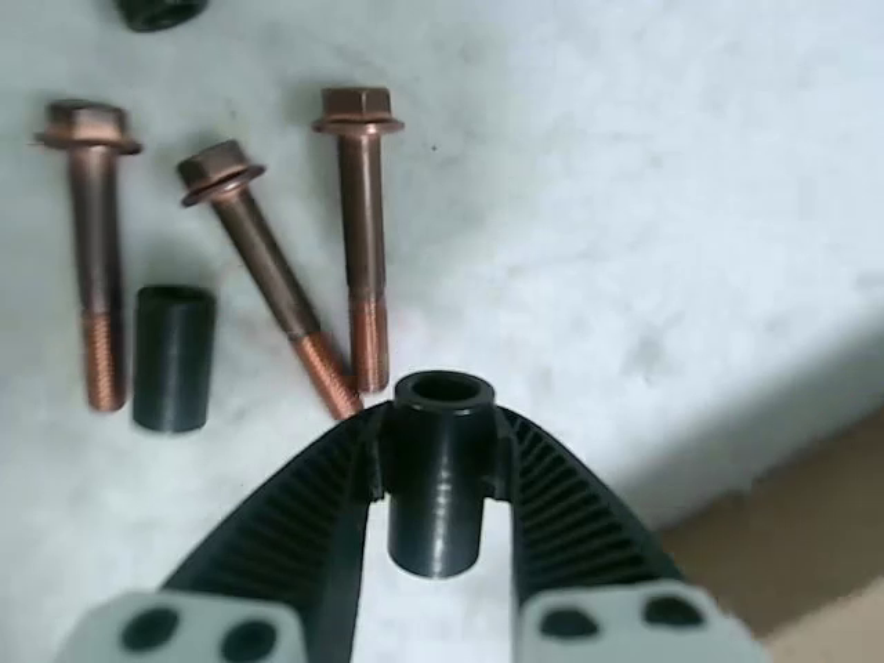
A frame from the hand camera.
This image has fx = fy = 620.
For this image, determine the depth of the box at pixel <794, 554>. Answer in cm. 14.8
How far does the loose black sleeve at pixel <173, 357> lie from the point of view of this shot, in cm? 14.4
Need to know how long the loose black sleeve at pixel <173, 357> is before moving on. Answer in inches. 1.4
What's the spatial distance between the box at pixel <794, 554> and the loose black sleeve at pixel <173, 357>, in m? 0.152
